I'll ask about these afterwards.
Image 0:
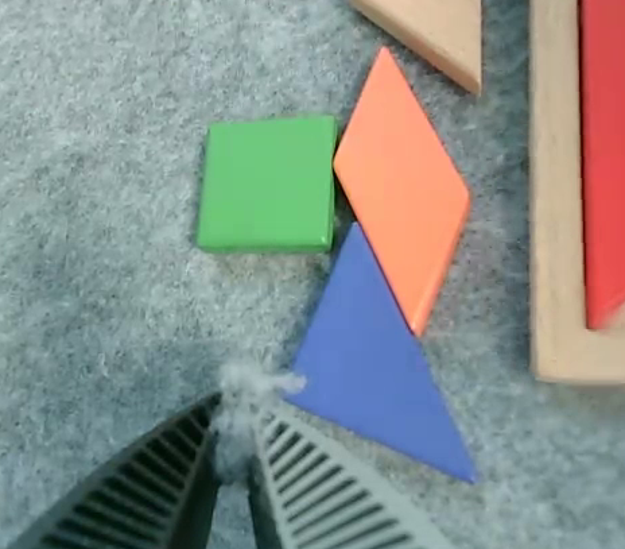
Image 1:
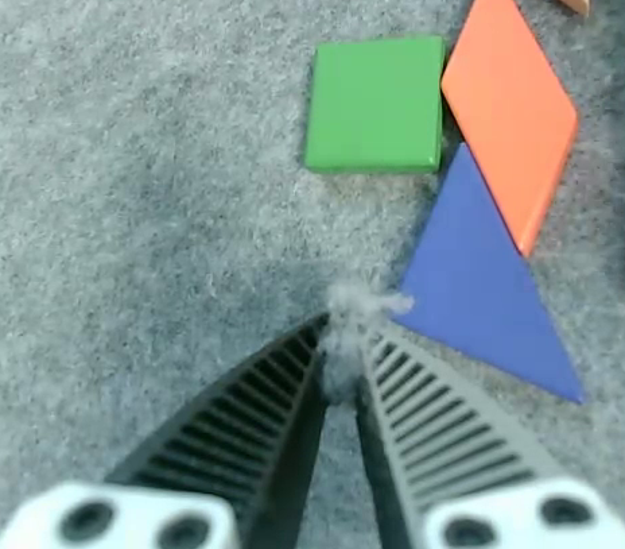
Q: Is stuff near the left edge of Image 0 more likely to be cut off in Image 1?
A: No.
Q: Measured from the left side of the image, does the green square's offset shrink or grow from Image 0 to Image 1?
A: Grow.
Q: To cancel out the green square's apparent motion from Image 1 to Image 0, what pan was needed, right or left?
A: Left.
